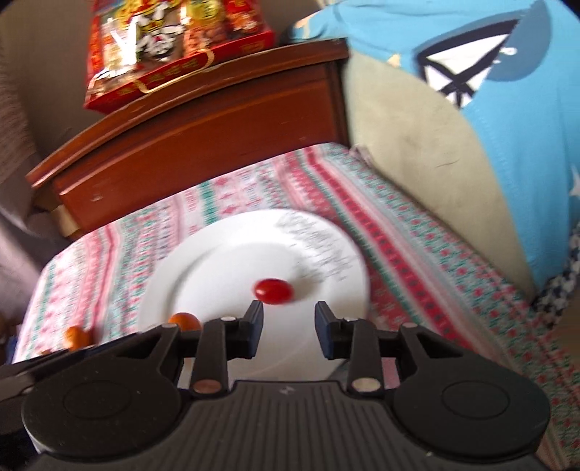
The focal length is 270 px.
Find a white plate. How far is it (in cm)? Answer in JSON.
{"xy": [208, 277], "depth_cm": 24.9}
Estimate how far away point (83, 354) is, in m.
0.139
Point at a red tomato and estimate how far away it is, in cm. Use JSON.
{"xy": [270, 290], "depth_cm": 20.4}
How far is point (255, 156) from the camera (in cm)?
36.1
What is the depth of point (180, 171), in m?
0.343
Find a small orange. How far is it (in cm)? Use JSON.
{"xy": [75, 339], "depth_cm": 20.4}
